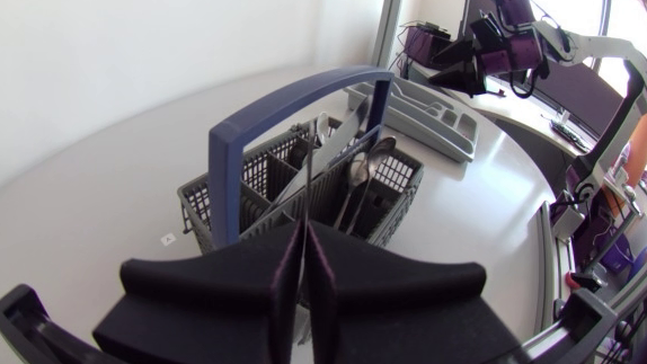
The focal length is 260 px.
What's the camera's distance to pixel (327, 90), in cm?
Close to 15.8 cm.
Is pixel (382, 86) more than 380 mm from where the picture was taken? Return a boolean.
false
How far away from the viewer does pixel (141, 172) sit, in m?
Approximately 0.348 m.
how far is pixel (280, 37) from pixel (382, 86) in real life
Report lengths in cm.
Looks like 66.6 cm.
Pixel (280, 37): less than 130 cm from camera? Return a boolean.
true
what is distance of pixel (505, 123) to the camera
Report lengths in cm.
Close to 104.4 cm.
